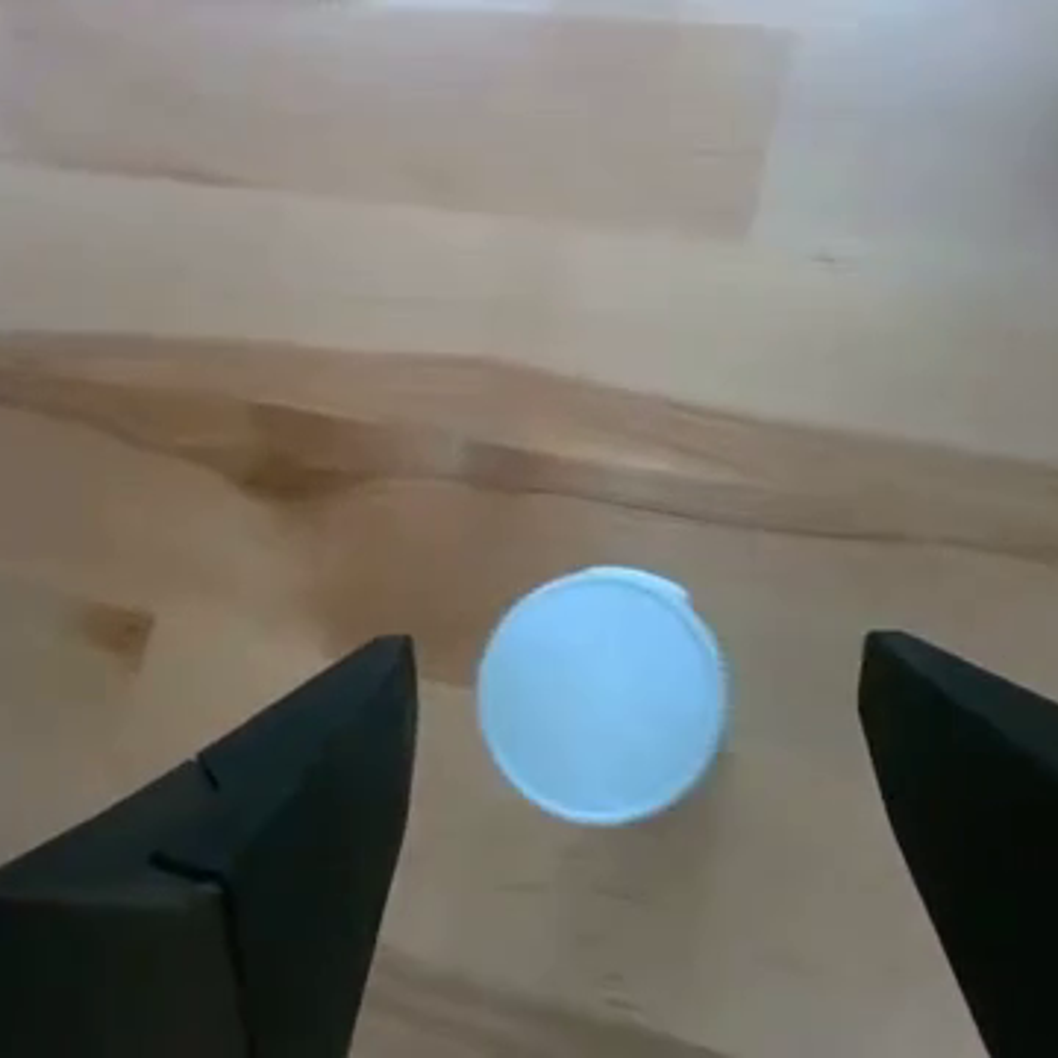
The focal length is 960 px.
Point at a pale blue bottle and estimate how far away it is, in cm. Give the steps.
Position in the image: (603, 697)
Opposite edges: (562, 576), (642, 819)
Size in pixels = sqrt((642 - 562)^2 + (819 - 576)^2) = 256 px
Physical size ≈ 2.7 cm
Distance = focal length * physical size / size in pixels = 960 * 2.7 / 256 = 10.1 cm
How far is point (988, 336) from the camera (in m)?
0.162
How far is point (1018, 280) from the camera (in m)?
0.163
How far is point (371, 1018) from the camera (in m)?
0.161
